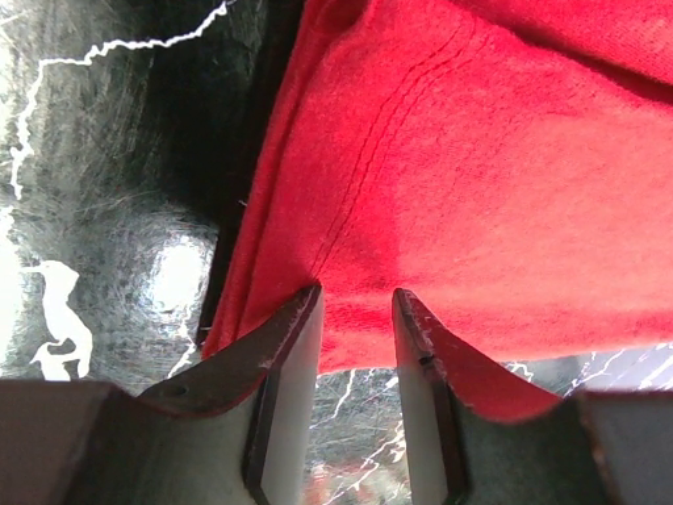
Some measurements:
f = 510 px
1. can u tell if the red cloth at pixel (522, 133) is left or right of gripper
Right
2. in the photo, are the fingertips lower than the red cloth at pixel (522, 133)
Yes
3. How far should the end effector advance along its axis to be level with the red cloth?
0.9 inches
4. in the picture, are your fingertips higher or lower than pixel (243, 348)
Higher
